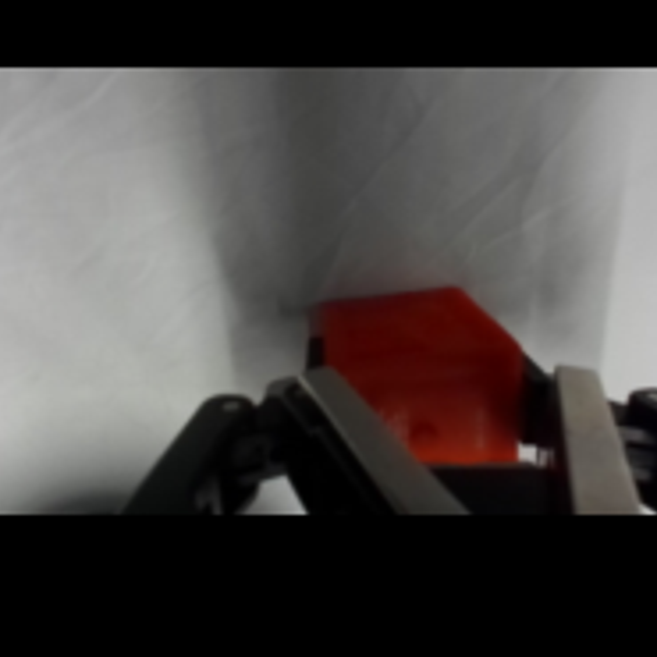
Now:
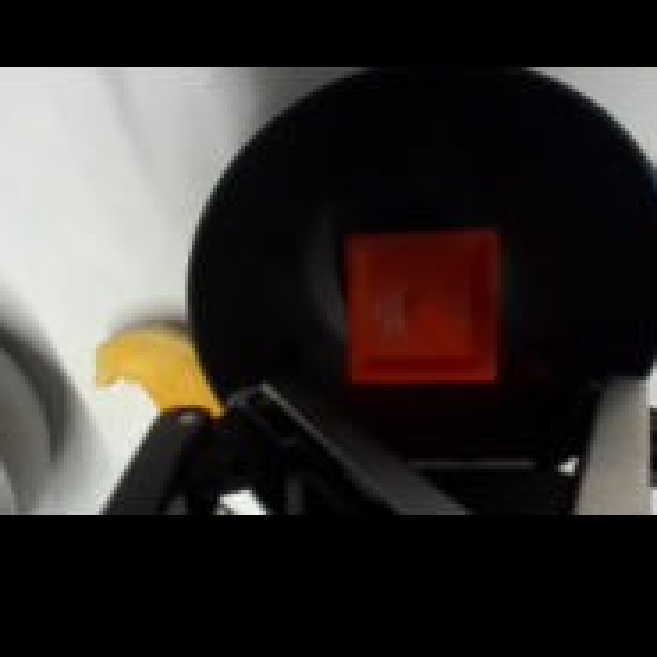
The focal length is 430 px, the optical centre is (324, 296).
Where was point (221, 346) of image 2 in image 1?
out of view
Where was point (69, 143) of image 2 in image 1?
out of view
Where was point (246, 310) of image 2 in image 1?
out of view
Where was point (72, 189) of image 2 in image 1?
out of view
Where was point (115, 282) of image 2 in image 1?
out of view
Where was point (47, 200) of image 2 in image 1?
out of view
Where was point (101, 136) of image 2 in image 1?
out of view
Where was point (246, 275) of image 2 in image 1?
out of view
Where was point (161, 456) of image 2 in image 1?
on the gripper
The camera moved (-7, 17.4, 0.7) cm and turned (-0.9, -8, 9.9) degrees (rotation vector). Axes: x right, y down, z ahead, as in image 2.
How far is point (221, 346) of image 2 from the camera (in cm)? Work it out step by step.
Match in image 1: out of view, so can't triangulate
Depth by eye ~ 16.8 cm
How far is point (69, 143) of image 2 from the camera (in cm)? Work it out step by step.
Match in image 1: out of view, so can't triangulate
Depth by eye ~ 19.8 cm
